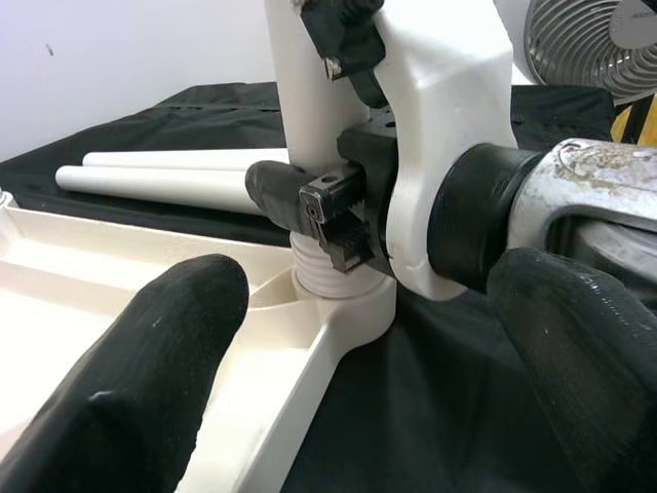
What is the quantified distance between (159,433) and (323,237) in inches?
3.49

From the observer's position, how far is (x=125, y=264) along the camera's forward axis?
10.83 inches

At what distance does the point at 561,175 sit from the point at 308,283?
117 mm

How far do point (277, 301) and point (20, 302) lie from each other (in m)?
0.186

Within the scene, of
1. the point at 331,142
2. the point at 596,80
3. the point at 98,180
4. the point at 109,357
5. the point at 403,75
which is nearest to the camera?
the point at 109,357

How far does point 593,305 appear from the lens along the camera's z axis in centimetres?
6.8

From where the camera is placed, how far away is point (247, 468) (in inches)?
5.10

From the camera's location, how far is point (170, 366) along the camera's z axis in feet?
0.212

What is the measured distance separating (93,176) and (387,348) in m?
0.301

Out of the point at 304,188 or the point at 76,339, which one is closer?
the point at 304,188

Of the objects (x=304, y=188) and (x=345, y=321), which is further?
(x=345, y=321)

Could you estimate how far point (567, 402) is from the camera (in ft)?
0.229

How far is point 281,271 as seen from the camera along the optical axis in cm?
21.6

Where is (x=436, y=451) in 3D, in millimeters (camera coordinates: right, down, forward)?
(40, 79, 157)

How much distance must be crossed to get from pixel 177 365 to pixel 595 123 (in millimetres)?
487

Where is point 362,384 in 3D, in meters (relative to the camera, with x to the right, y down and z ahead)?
(0.015, 0.064, 0.188)

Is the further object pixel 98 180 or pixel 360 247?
pixel 98 180

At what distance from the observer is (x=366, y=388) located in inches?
7.29

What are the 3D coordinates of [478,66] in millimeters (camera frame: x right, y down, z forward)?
(41, -49, 115)

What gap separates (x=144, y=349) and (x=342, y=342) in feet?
0.464

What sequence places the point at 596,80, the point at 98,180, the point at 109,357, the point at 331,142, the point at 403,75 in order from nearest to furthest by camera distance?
the point at 109,357
the point at 403,75
the point at 331,142
the point at 98,180
the point at 596,80

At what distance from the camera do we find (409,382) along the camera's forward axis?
0.184 m

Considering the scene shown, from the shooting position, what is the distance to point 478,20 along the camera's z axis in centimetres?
11.5
